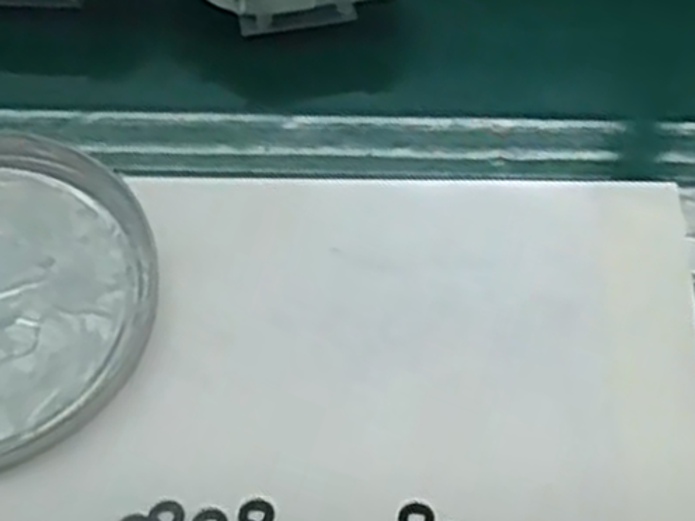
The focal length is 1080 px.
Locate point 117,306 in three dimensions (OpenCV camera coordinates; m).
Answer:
(-0.077, 0.016, 0.366)

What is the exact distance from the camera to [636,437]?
13.02 inches

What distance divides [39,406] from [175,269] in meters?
0.063

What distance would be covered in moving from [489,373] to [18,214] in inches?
6.87

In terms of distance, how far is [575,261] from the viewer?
36.7 centimetres

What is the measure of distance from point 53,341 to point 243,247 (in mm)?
70

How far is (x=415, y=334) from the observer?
354 mm

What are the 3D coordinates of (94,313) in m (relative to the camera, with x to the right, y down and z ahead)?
(-0.084, 0.018, 0.366)

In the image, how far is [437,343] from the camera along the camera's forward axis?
1.152 feet

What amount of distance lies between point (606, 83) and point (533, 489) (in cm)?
76.0

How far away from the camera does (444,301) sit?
0.361 meters

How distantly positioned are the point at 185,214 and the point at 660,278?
16.5cm

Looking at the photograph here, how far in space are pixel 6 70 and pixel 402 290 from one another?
212 millimetres

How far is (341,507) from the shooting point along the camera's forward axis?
1.047 ft

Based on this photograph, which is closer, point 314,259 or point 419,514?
point 419,514

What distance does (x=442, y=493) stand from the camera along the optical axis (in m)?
0.321

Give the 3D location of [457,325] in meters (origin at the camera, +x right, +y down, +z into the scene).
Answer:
(0.037, 0.022, 0.355)

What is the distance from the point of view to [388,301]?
0.361m

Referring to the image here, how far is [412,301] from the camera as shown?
36.1 cm
